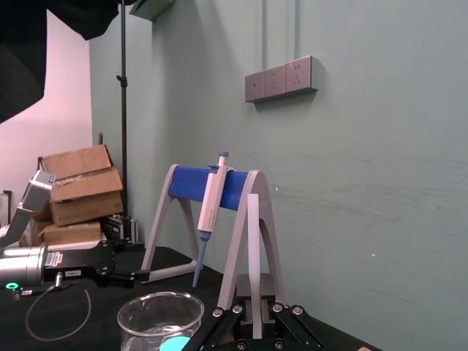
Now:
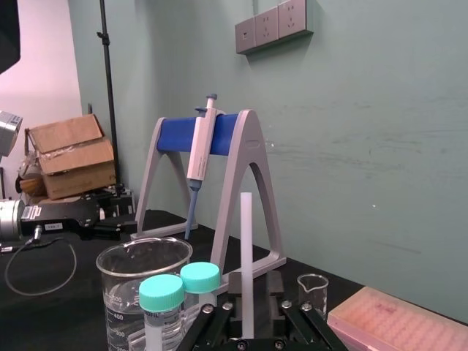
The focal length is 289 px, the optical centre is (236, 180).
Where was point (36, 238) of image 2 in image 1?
[57, 285]
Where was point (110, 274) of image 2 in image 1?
[129, 332]
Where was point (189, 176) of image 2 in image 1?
[199, 228]
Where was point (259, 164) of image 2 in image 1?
[265, 220]
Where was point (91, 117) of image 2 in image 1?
[101, 147]
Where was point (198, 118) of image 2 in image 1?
[210, 174]
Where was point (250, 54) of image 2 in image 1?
[258, 103]
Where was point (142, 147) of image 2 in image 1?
[150, 179]
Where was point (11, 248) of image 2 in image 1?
[31, 291]
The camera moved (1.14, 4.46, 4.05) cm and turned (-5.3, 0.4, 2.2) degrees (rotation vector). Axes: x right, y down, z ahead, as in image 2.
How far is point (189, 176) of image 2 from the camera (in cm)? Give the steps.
Same point in image 1: (199, 228)
Lens distortion: small
Without the rotation = (199, 228) rotated by (5.3, -0.4, -2.2) degrees = (199, 202)
Shift in y = 202 - 176 = 26 px
Pixels from centre = 202 - 180 = 22 px
Depth = (focal length * move down - pixels from centre * move ahead) / shift = (289 * 4.46 - 22 * 4.05) / 26 = (1288.94 - 89.1) / 26 = 1199.84 / 26 = 46.1 cm
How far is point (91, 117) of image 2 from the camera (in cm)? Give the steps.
Same point in image 1: (101, 147)
Lens distortion: small
Without the rotation = (101, 147) rotated by (5.3, -0.4, -2.2) degrees = (95, 125)
Shift in y = 125 - 117 = 8 px, too small to triangulate
Depth by eye: about 176.2 cm
